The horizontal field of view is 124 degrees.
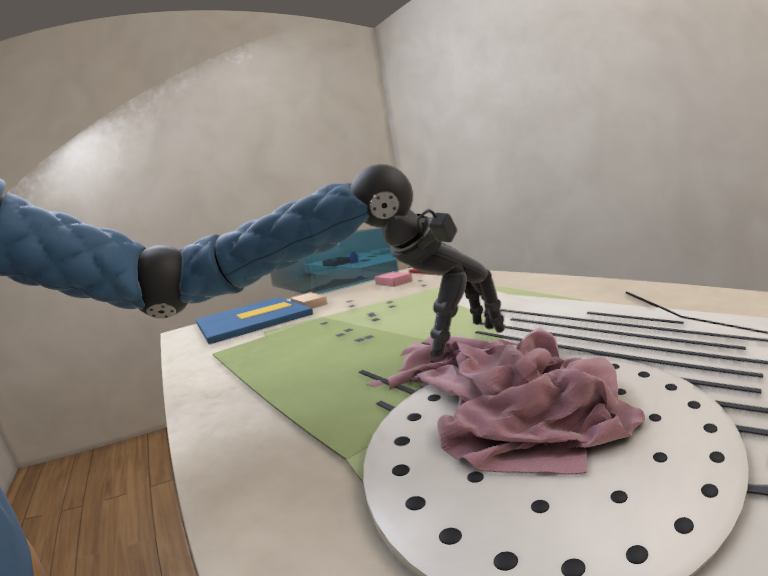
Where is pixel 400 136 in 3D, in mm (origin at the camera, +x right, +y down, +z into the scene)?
(122, -1120, 2468)

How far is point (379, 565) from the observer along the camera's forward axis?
0.619 ft

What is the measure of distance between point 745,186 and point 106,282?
187.5 cm

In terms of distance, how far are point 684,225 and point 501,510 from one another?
5.186 feet

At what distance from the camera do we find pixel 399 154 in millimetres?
2528

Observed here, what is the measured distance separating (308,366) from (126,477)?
5.174 ft

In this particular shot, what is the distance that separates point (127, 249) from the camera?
0.337 meters

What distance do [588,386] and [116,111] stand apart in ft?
7.613

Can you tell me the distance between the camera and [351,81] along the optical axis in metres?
2.303

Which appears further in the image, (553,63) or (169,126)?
(169,126)

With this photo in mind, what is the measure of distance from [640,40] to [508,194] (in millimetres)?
1123

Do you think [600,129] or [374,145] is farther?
[374,145]

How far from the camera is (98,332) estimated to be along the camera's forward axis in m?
1.511

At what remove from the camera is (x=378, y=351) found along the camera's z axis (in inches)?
22.68

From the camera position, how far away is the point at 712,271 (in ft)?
3.465

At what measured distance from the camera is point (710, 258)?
1.055m

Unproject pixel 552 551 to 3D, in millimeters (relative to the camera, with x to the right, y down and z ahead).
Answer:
(102, 160, 157)

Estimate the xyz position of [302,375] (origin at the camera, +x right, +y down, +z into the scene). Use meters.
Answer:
(-0.123, 0.132, 0.517)

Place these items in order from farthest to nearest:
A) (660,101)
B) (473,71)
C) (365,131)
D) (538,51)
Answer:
(365,131) → (473,71) → (538,51) → (660,101)

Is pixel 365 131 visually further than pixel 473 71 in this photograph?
Yes

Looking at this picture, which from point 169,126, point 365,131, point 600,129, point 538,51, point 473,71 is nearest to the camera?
point 600,129

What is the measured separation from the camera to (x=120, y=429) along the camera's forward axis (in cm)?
158.2

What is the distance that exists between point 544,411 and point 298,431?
10.32 inches
